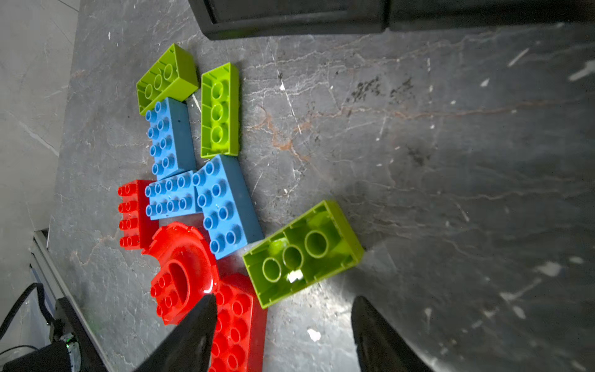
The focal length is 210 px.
Please determine whether the small red plastic brick @ (240, 328) exceeds 8 cm in straight-line distance from the gripper's fingertips.
Answer: nope
Would the green brick @ (317, 245) be too far away for the gripper fingertips to reach if they can move at most 5 cm in a straight line?
Answer: nope
